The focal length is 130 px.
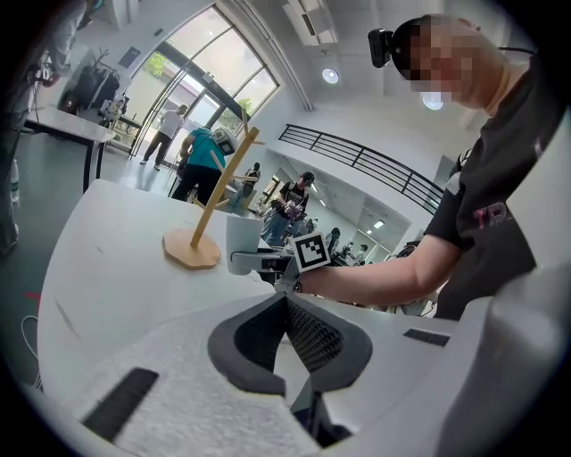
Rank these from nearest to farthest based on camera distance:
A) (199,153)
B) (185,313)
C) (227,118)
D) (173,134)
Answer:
(185,313)
(199,153)
(173,134)
(227,118)

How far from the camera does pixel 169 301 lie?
6.75 inches

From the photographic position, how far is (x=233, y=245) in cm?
26.3

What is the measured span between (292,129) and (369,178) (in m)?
3.314

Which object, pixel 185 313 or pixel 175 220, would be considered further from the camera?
pixel 175 220

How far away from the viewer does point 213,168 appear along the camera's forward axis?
1512mm

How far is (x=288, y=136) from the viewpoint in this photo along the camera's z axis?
14.519 ft

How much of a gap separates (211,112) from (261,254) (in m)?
4.777

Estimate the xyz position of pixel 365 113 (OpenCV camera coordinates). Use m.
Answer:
(2.538, -3.593, 3.153)

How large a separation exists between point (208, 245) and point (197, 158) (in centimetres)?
157.3

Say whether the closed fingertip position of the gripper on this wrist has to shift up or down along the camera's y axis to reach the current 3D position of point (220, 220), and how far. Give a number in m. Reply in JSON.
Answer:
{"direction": "up", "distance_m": 0.085}

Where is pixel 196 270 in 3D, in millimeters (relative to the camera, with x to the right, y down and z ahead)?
(-204, 102, 271)

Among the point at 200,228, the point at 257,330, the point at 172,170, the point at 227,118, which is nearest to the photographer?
the point at 257,330

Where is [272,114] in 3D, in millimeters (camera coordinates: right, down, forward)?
(-440, -3909, 3892)

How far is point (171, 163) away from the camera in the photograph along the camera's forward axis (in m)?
2.951

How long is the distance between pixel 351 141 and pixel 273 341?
182.23 inches

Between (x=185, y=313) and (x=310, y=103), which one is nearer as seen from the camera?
(x=185, y=313)

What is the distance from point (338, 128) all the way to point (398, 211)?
3.071 meters

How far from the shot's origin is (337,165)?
3514 mm

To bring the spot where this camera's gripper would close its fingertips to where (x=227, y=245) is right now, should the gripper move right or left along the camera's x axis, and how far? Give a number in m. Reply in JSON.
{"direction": "left", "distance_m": 0.130}

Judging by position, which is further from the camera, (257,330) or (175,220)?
(175,220)

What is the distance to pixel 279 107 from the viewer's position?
3.856 metres

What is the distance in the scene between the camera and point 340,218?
16.029 feet

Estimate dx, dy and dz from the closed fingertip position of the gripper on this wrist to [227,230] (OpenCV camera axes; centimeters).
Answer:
(-12.6, -4.6, 15.6)

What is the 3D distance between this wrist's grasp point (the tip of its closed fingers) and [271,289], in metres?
0.309

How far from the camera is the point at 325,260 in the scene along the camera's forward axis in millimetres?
245

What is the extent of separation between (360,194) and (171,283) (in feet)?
13.541
